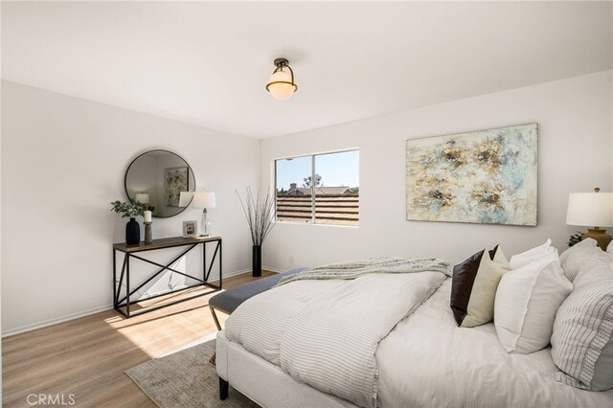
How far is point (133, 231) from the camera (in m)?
3.369
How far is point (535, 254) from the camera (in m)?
1.809
